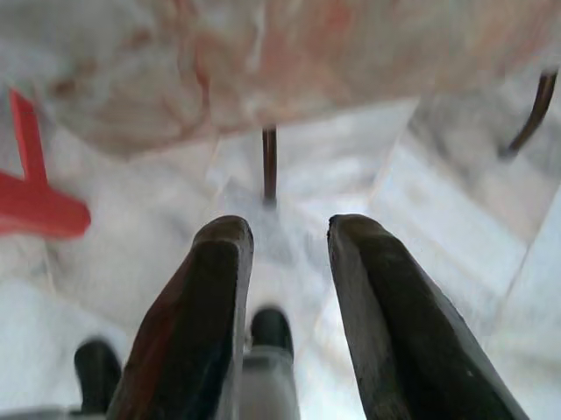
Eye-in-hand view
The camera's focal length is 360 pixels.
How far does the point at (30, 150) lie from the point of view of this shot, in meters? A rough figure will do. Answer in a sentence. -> From the lens, the point at (30, 150) is about 0.56 m away.
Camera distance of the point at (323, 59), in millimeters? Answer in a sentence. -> Relative to the camera, the point at (323, 59) sits at a depth of 345 mm.
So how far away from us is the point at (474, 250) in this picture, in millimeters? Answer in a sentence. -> The depth of the point at (474, 250) is 667 mm.
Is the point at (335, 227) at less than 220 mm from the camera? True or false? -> True.
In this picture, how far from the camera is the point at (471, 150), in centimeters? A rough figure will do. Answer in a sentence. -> Relative to the camera, the point at (471, 150) sits at a depth of 69 cm.
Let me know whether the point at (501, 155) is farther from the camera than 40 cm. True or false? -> True.
